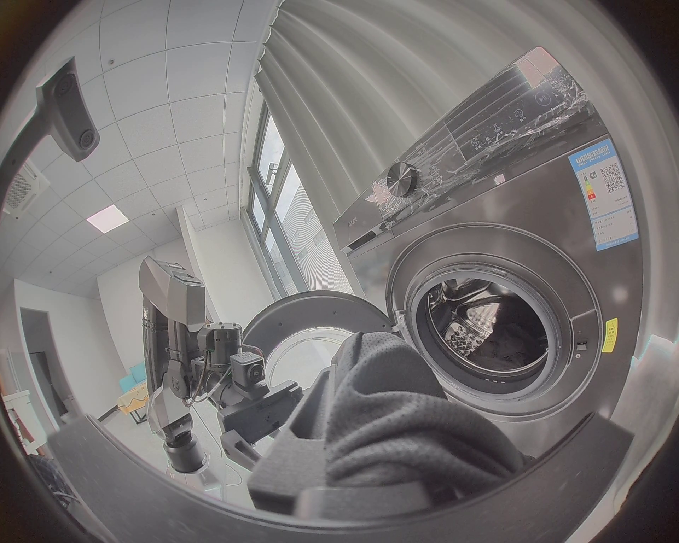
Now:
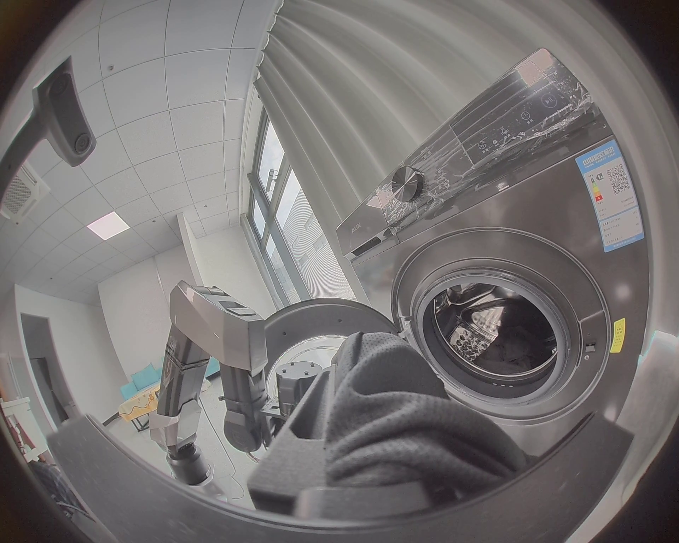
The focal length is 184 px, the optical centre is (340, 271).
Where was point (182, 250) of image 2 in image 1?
[181, 243]
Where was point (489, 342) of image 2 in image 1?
[483, 338]
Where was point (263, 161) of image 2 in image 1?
[264, 154]
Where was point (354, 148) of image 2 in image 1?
[354, 143]
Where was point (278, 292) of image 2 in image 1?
[277, 287]
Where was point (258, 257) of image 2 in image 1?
[257, 251]
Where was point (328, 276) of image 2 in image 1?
[327, 271]
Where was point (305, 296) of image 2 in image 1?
[303, 289]
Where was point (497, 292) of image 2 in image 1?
[492, 289]
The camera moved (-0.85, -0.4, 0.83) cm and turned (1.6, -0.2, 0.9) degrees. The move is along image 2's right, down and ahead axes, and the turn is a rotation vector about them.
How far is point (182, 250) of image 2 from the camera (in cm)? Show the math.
Same point in image 1: (181, 243)
Lens distortion: too large to triangulate
Depth by eye: about 313.6 cm
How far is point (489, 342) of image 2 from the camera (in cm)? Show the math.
Same point in image 1: (483, 338)
Lens distortion: too large to triangulate
Depth by eye: about 50.2 cm
